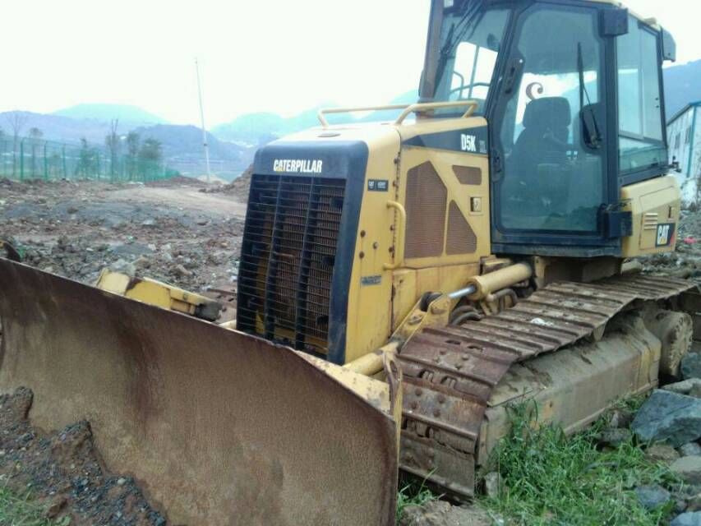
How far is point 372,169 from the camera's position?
12.5 ft

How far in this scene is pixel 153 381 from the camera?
3609 mm

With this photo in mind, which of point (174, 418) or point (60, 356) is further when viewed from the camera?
point (60, 356)

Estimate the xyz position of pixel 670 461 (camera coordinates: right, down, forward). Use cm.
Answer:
(181, 112, 396)

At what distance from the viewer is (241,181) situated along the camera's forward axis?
94.5 feet

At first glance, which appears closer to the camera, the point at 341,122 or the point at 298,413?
the point at 298,413

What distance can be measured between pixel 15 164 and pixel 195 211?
12969mm

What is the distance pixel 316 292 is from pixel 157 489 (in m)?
1.29

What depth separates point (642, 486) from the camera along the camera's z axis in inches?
142

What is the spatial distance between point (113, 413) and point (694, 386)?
3.77 metres

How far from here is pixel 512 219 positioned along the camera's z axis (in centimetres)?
464

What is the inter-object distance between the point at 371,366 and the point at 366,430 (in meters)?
1.09

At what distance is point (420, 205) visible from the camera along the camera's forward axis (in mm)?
4105

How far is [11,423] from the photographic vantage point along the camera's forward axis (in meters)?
4.11

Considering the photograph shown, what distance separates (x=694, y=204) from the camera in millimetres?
17219

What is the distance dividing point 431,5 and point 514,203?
4.53 feet

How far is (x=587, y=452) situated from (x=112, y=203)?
45.5 ft

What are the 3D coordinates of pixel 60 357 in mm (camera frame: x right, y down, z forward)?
(-1740, 569, 4199)

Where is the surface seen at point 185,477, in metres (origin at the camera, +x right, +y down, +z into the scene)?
(-0.78, 1.01, 3.30)

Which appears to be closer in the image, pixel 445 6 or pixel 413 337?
pixel 413 337

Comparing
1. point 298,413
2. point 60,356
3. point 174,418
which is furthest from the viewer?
point 60,356

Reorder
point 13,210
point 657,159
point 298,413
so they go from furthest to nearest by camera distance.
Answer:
point 13,210 > point 657,159 > point 298,413

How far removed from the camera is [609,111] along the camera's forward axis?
4.71 meters
